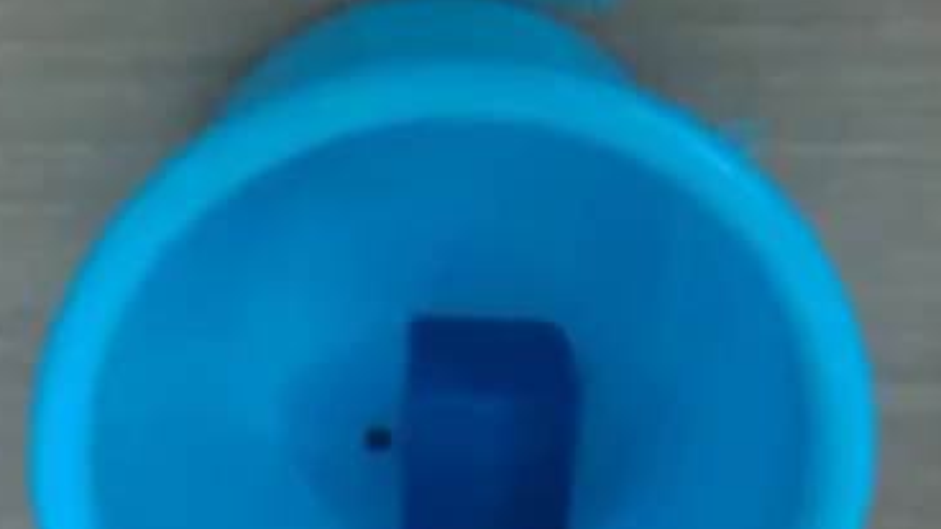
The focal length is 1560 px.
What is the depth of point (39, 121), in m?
0.251
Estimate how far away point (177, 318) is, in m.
0.229
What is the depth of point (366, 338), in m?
0.257
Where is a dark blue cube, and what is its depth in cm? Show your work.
Location: (489, 392)
Endpoints: (400, 426), (577, 437)
Size in the image = √((577 - 400)² + (437 - 426)²) = 177 px
True size ≈ 2.6 cm
Distance = focal length × true size / size in the image = 1560 × 2.6 / 177 = 22.9 cm
